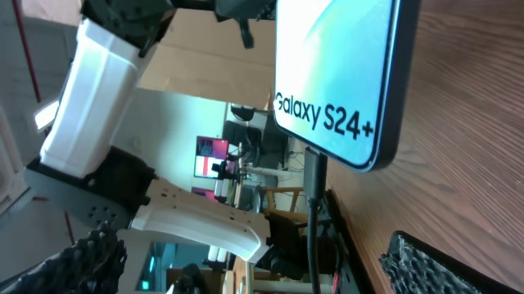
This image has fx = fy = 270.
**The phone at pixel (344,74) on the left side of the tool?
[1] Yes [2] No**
[2]

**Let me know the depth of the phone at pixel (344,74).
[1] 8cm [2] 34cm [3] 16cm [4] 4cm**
[1]

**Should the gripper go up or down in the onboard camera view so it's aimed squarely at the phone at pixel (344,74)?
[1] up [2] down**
[1]

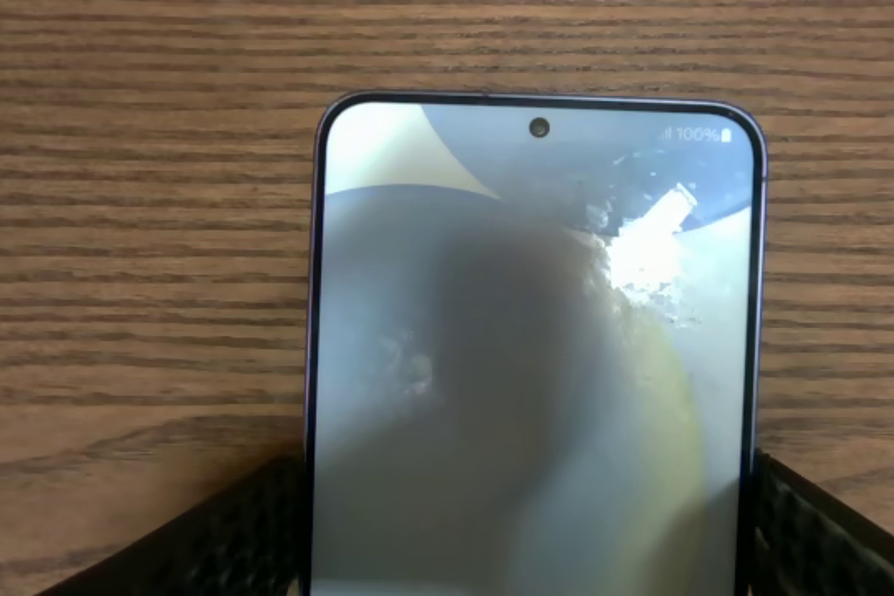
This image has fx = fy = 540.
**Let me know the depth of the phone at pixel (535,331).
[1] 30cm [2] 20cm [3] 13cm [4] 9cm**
[4]

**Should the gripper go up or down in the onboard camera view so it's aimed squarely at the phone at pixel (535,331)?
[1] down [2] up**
[2]

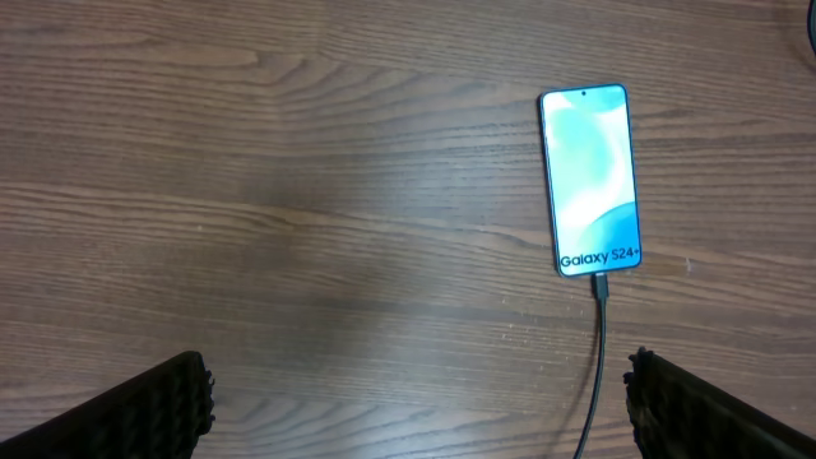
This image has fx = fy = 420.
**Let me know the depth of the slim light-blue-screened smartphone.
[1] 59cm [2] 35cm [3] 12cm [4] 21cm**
[2]

